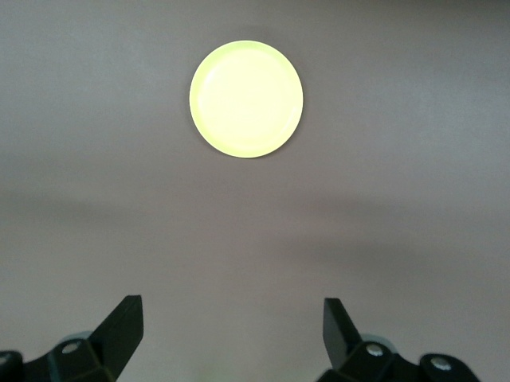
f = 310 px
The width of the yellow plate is 185 mm.
